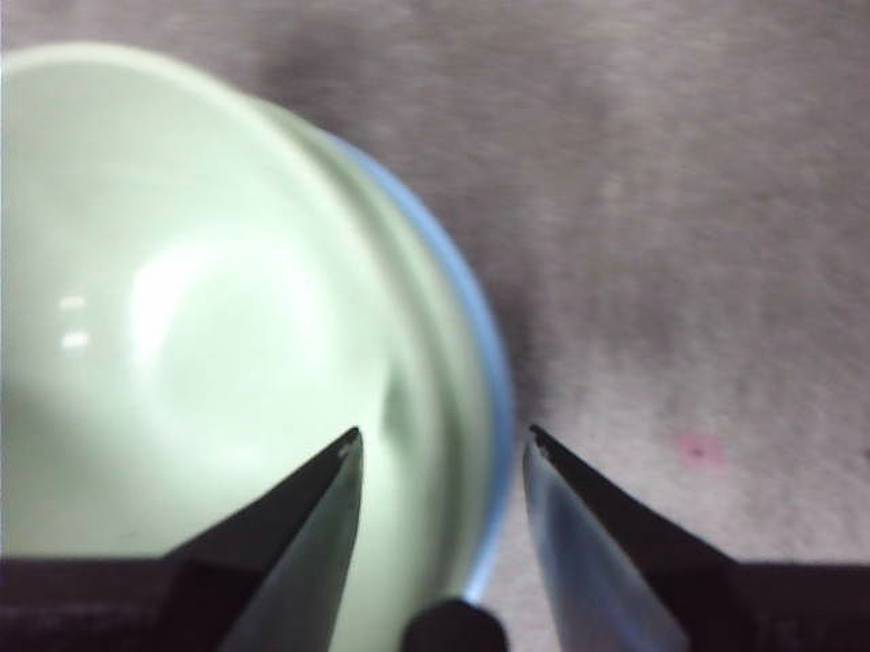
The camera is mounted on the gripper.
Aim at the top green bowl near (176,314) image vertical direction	Up
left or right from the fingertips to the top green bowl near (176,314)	Left
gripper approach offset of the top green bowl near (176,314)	0.05 meters
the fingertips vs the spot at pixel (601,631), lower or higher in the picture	Higher
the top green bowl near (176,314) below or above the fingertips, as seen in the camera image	Above
